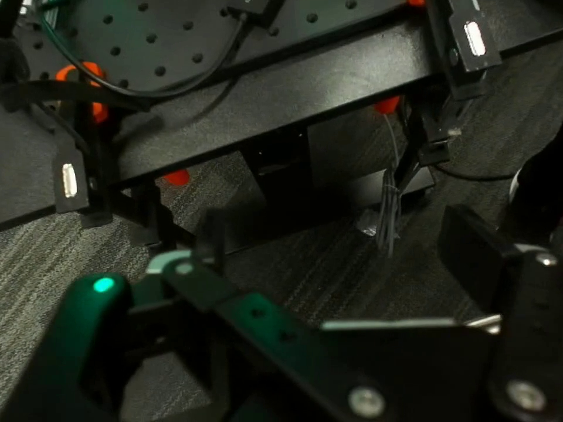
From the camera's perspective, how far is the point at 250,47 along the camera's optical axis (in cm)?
39.3

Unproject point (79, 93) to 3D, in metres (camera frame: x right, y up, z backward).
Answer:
(-0.168, 0.098, -0.355)

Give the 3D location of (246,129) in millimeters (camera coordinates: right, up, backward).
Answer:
(-33, 75, -392)

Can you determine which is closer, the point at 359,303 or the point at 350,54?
the point at 350,54

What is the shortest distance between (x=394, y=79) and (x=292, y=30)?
103 millimetres

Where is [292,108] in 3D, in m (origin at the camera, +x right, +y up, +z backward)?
(0.010, 0.094, -0.392)

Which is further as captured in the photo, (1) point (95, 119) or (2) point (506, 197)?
(2) point (506, 197)

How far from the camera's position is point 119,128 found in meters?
0.412

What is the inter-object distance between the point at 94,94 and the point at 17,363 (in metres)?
1.081

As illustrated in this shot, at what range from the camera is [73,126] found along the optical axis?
1.224 feet

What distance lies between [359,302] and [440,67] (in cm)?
77.9

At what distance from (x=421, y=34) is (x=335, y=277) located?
30.62 inches

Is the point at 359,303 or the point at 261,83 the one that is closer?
the point at 261,83

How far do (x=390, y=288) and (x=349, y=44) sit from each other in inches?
30.80

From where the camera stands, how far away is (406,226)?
3.650 ft

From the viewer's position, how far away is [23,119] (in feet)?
1.398

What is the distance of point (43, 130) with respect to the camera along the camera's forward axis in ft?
1.374

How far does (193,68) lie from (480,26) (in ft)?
0.807

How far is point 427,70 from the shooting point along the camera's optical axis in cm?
38.8

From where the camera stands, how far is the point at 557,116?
1.155m

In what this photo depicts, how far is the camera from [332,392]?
0.230ft
